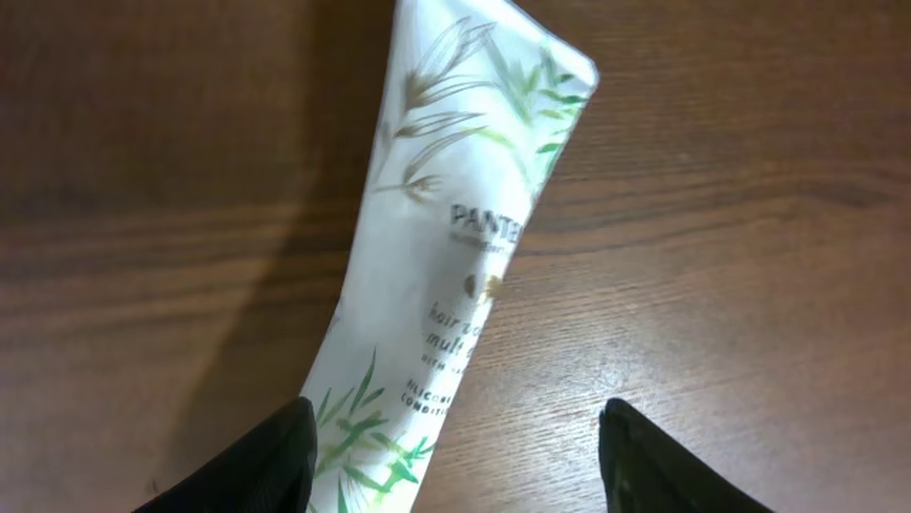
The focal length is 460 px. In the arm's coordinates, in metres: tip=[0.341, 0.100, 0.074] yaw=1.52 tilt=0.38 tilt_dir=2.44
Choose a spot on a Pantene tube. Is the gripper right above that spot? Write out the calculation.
Pantene tube: at (488, 83)
Where the gripper would land: (416, 351)
Error right in the image ≈ 0.023 m
Error up in the image ≈ 0.080 m
Image right, in the arm's axes = (cos(yaw), sin(yaw)) = (cos(1.52), sin(1.52)) = (0.051, 0.999)
Image up, in the arm's axes = (-sin(yaw), cos(yaw)) = (-0.999, 0.051)
Move = error right × image right + error up × image up = 0.023 × (0.051, 0.999) + 0.080 × (-0.999, 0.051) = (-0.079, 0.027) m
Target = tip + move = (0.341, 0.100) + (-0.079, 0.027) = (0.262, 0.127) m
Length of the move = √((-0.079)² + 0.027²) = 0.083 m
Lined up (within 0.02 m)? 0.083 ≥ 0.02, so no
